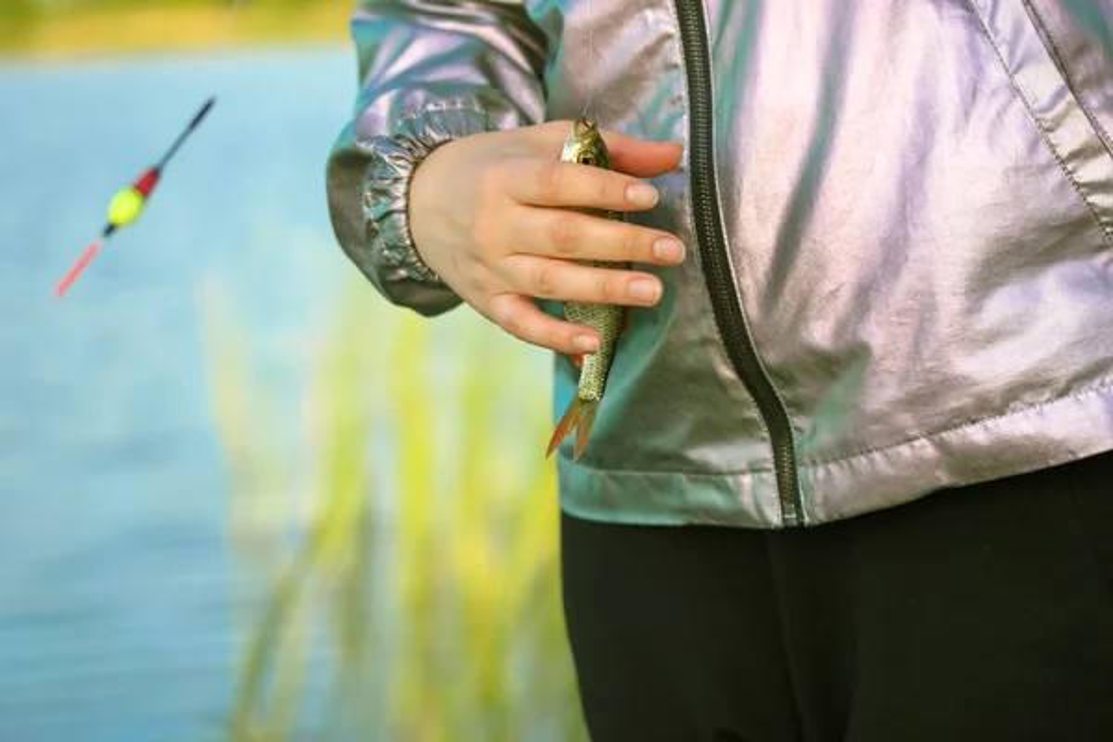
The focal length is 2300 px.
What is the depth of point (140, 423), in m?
1.301
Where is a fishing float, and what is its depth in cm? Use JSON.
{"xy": [130, 201], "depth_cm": 99.3}
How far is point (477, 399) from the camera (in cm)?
129.8
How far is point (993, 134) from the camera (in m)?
0.607
